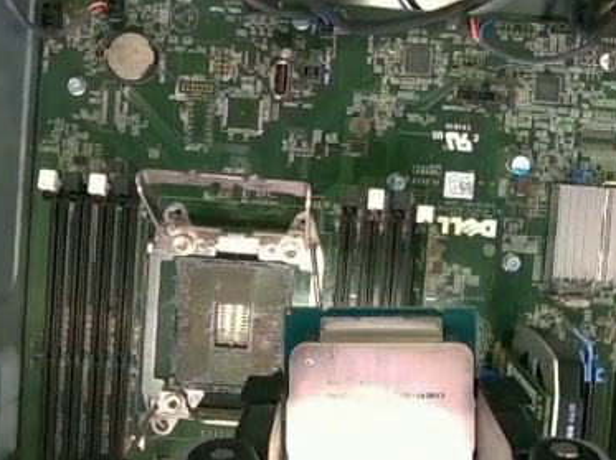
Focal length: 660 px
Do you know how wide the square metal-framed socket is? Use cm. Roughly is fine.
That'd be about 8 cm.
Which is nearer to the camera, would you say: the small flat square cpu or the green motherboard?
Pretty sure it's the small flat square cpu.
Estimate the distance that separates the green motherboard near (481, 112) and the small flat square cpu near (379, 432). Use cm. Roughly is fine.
The distance is about 17 cm.
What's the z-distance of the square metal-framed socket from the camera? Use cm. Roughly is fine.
The square metal-framed socket sits about 29 cm away.
